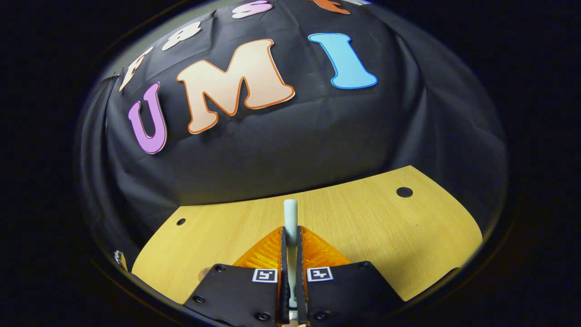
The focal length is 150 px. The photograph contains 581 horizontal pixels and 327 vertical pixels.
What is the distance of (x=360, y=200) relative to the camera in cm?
37.2

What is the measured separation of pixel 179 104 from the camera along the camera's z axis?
343 millimetres

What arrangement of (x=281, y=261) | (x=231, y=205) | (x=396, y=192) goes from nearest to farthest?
(x=281, y=261) < (x=396, y=192) < (x=231, y=205)

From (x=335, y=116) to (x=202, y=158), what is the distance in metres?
0.478

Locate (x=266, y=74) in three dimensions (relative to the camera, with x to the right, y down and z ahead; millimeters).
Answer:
(-76, -317, 350)

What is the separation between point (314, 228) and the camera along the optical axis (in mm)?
329

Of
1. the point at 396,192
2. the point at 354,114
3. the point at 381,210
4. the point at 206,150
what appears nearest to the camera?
the point at 381,210

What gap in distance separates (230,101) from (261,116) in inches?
4.60

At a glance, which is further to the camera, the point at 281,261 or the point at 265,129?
the point at 265,129

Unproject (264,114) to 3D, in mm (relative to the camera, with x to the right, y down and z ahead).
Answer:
(-78, -176, 402)

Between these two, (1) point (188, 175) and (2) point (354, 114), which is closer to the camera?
(2) point (354, 114)

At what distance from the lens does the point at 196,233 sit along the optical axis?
378 mm

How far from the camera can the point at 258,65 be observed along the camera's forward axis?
336mm

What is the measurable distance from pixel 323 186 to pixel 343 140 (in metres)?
0.197

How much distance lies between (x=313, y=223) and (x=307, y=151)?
0.243 meters

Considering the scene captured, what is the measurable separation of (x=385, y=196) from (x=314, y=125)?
318mm

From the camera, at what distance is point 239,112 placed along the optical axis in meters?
0.396

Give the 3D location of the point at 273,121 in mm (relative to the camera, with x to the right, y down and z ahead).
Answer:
(-51, -154, 411)

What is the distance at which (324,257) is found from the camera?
0.082 meters

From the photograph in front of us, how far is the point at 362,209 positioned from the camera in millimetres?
338

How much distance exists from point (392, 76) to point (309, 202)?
1.962ft

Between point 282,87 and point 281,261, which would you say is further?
point 282,87

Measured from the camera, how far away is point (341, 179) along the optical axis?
1.631 ft
